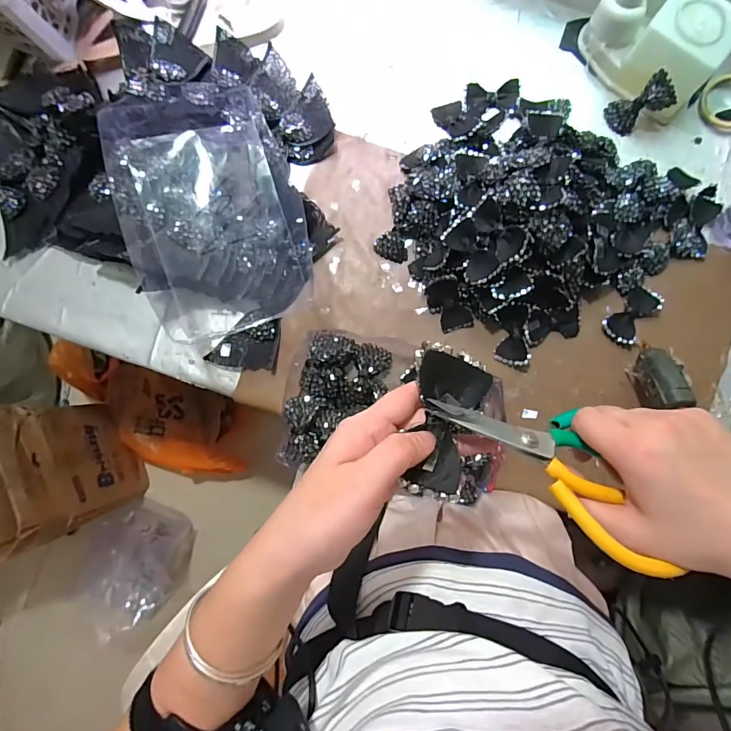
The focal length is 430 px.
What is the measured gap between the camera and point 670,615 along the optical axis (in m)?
1.018

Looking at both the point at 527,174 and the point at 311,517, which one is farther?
the point at 527,174

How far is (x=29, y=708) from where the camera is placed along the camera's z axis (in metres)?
1.437

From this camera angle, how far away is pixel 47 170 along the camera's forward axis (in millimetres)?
703

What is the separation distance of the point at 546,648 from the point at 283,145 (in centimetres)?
70.8

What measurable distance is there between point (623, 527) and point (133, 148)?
0.701 meters

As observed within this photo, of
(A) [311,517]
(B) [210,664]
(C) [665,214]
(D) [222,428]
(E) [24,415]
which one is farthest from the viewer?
(D) [222,428]

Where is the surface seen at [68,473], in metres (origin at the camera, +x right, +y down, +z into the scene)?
(-0.737, 0.267, 1.150)

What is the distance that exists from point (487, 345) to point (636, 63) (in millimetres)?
478

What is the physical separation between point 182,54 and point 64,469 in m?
0.988

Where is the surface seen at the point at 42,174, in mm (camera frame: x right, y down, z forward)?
(-498, -300, 703)

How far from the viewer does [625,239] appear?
0.609 metres

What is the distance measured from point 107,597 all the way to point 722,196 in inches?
68.41

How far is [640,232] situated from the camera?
0.619 meters

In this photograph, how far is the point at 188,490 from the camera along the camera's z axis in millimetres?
1441

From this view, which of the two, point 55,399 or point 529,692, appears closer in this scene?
point 529,692

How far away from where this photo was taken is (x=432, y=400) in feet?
0.886

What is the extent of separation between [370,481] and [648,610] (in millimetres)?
1270

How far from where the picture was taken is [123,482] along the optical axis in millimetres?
1313

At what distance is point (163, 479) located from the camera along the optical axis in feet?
4.674

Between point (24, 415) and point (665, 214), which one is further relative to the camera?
point (24, 415)

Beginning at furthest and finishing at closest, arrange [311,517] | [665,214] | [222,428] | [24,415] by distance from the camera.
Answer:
1. [222,428]
2. [24,415]
3. [665,214]
4. [311,517]

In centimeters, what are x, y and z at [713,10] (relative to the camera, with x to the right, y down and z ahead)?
(48.1, -48.9, 54.4)
